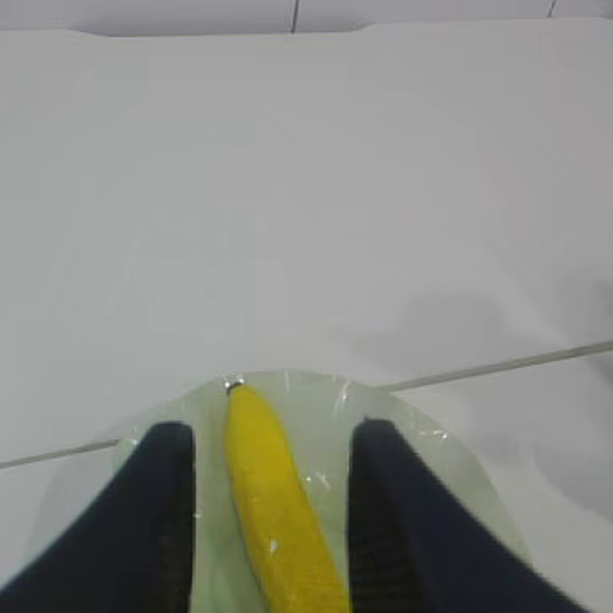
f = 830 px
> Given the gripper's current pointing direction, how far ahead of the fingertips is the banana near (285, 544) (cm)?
25.1 cm
